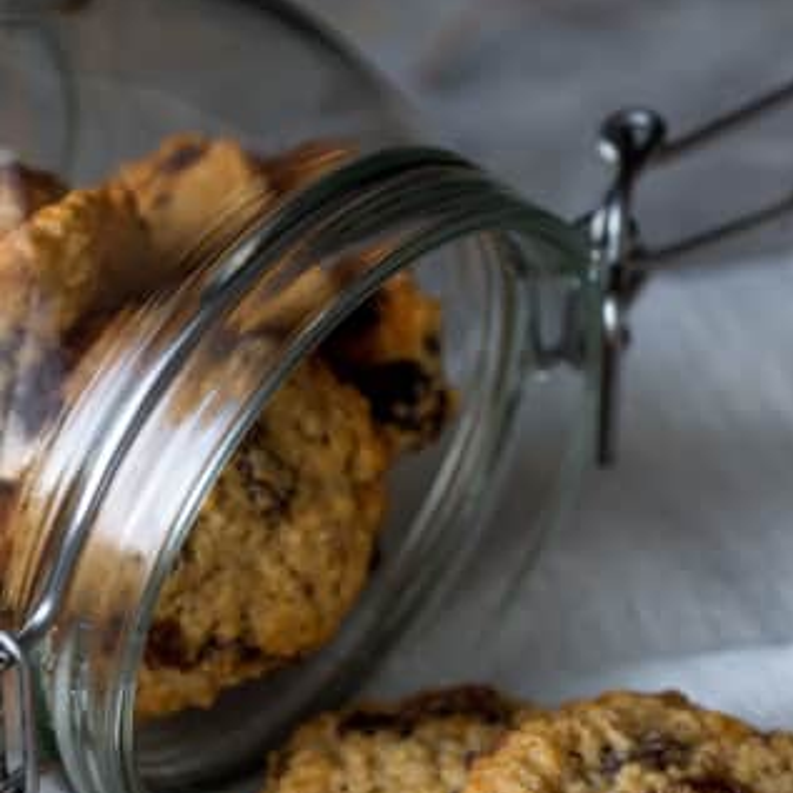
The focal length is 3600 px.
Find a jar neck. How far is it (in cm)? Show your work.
Location: (201, 426)
Opposite edges: (61, 761), (471, 166)
Span in the image = √((471 - 61)² + (761 - 166)²) = 723 px
Actual span ≈ 10.6 cm
Depth = focal length · actual span / span in the image = 3600 · 10.6 / 723 = 52.8 cm
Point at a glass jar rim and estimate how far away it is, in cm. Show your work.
Location: (233, 273)
Opposite edges: (63, 769), (434, 153)
Span in the image = √((434 - 63)² + (769 - 153)²) = 719 px
Actual span ≈ 10.7 cm
Depth = focal length · actual span / span in the image = 3600 · 10.7 / 719 = 53.6 cm
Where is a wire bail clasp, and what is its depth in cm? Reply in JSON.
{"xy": [624, 236], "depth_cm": 58.6}
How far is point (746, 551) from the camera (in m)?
0.663
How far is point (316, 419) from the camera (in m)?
0.559
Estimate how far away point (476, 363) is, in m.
0.603
